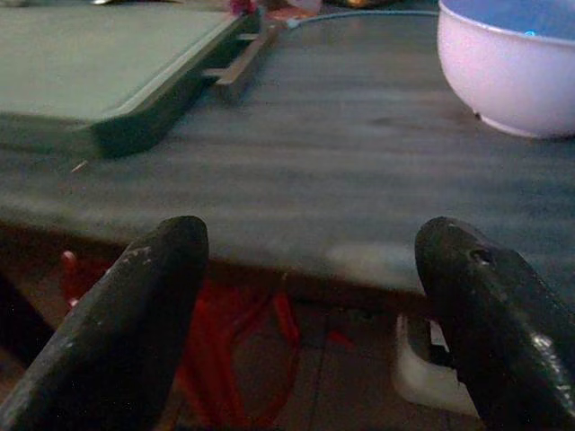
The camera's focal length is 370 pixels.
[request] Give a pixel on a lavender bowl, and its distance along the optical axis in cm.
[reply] [513, 72], 18 centimetres
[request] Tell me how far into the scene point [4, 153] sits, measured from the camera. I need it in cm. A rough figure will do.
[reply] Roughly 21 centimetres
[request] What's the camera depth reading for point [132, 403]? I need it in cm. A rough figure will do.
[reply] Roughly 6 centimetres
